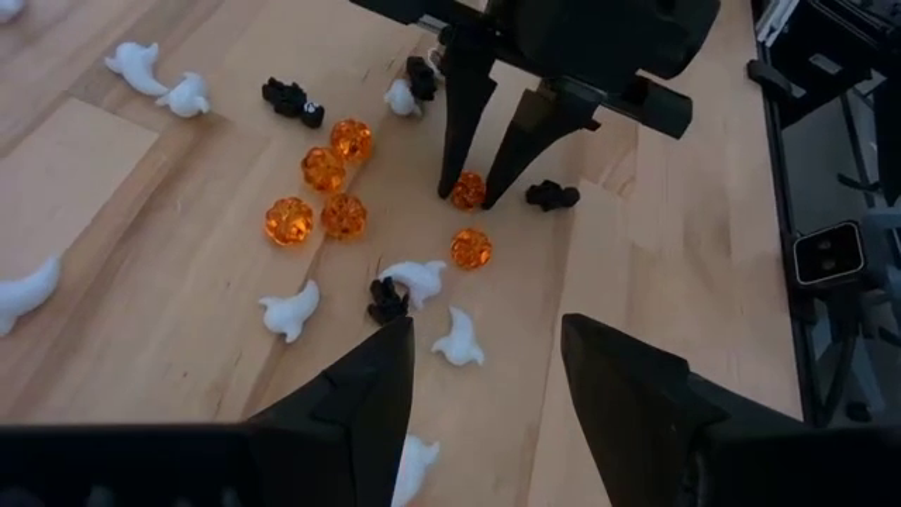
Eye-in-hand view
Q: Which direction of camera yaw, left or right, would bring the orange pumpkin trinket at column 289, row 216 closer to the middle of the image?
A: left
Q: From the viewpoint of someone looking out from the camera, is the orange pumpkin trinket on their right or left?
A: left
